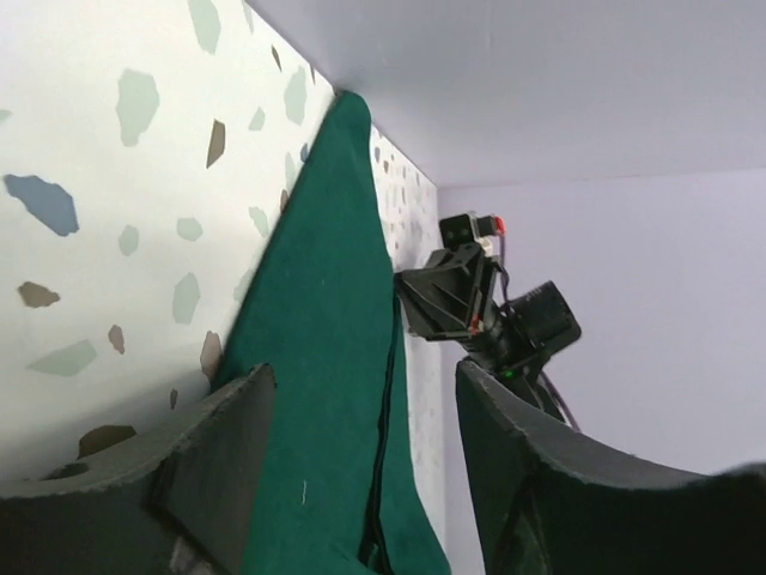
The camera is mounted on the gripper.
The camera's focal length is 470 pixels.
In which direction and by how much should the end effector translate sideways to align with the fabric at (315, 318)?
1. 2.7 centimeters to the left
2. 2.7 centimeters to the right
1
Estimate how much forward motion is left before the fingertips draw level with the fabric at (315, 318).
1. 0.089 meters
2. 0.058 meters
2
